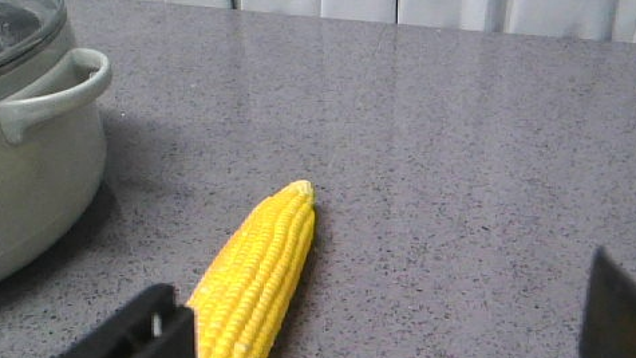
Turning the picture 90 degrees anticlockwise into portrait, which half would hold the pot near (26, 141), the top or bottom? Bottom
Are both of these false from the camera's view: 'the corn is right of the gripper' and 'the gripper is left of the corn'? Yes
Which way should the camera pan to bring the pot near (26, 141) to the middle of the frame: left or right? Left
